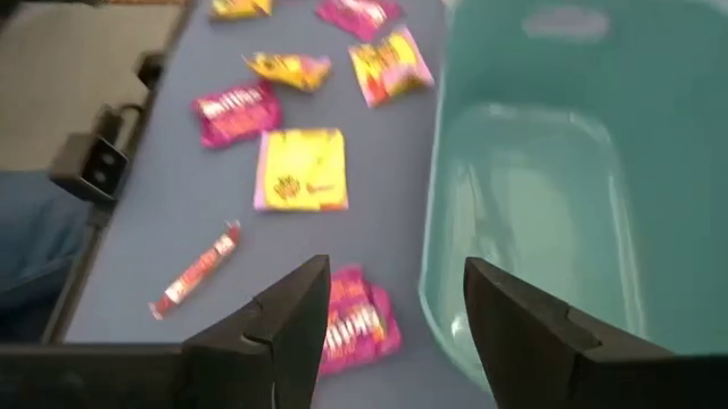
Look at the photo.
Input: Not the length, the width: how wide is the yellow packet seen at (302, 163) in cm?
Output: about 7.8 cm
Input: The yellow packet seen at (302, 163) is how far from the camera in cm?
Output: about 33.2 cm
